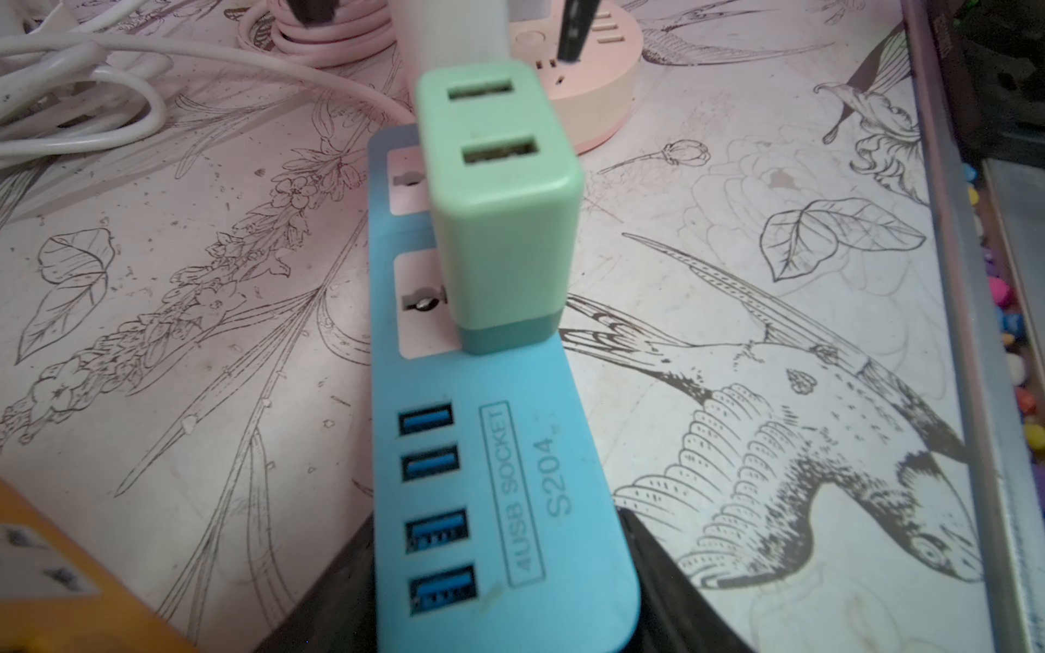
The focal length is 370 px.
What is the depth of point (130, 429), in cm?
11.6
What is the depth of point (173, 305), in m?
0.140
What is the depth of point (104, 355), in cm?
13.0
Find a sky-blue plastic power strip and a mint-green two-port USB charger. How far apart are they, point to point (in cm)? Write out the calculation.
Sky-blue plastic power strip: pixel (524, 567), depth ≈ 6.2 cm
Mint-green two-port USB charger: pixel (506, 175), depth ≈ 5.8 cm
Gap in the image plane ≈ 6.1 cm
Depth gap = 6.2 - 5.8 = 0.4 cm
Total distance = sqrt(gap in the image plane^2 + depth gap^2) = sqrt(6.1^2 + 0.4^2) = 6.1 cm
